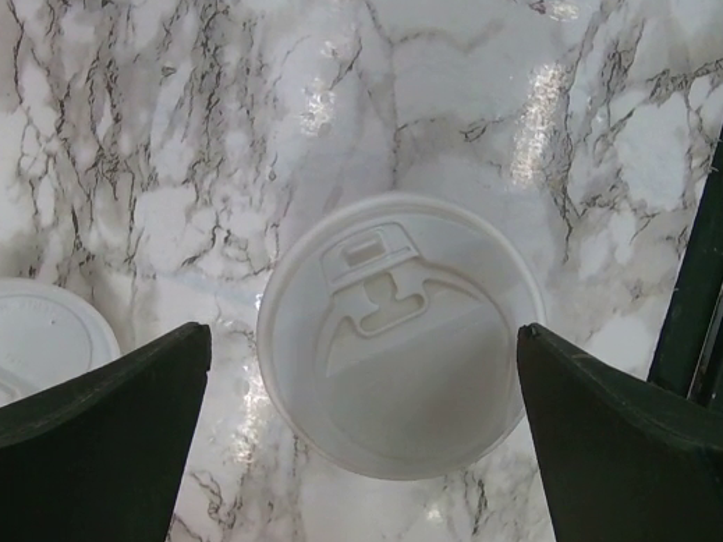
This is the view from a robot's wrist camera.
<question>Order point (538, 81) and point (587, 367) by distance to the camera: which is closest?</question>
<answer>point (587, 367)</answer>
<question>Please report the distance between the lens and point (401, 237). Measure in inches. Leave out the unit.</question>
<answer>6</answer>
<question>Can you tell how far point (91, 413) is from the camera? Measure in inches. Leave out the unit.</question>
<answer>4</answer>
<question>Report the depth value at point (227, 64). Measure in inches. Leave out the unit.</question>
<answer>10</answer>
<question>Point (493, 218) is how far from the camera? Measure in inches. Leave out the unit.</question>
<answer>11</answer>
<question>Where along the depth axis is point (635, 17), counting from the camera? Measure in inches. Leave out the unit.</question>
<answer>10</answer>
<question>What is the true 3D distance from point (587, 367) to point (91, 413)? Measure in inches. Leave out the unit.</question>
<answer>4</answer>
